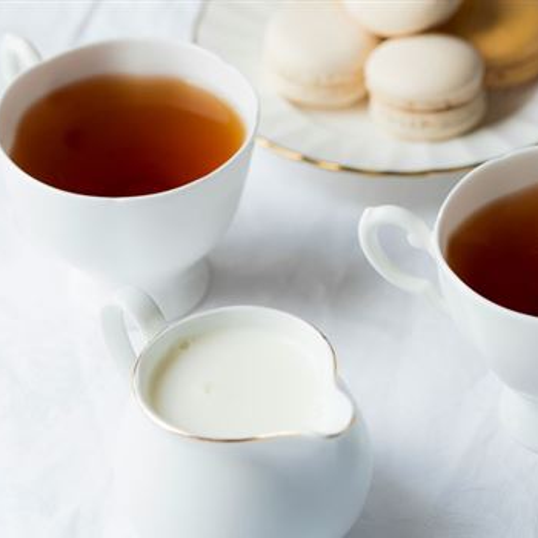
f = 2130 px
Question: The macaron at <426, 86> and the spot at pixel <206, 363>: which one is nearer to the camera? Use a full sentence.
Answer: The nearer to the camera, of the macaron at <426, 86> and the spot at pixel <206, 363>, is the spot at pixel <206, 363>.

Question: Range to the spot at pixel <377, 388>, in millimeters? Use a full sentence.
Answer: The range from the camera to the spot at pixel <377, 388> is 723 mm.

Question: How far does the spot at pixel <120, 163> lie from the point of view of this shot, in millimeters? Use a full sentence.
Answer: The spot at pixel <120, 163> has a depth from the camera of 749 mm.

Question: need distance the macaron at <426, 86> to the spot at pixel <377, 388>
Give it in millimeters. Use a full sentence.
Answer: A string stretched from the macaron at <426, 86> to the spot at pixel <377, 388> would measure 132 mm.

Question: If you measured straight from the spot at pixel <120, 163> to the spot at pixel <206, 363> with a ruler, what would you get, in millimeters? Use a full sentence.
Answer: Going straight from the spot at pixel <120, 163> to the spot at pixel <206, 363> covers 125 mm.

Question: Does the spot at pixel <397, 159> lie beyond 2000 mm of the camera? (Y/N)
Answer: N

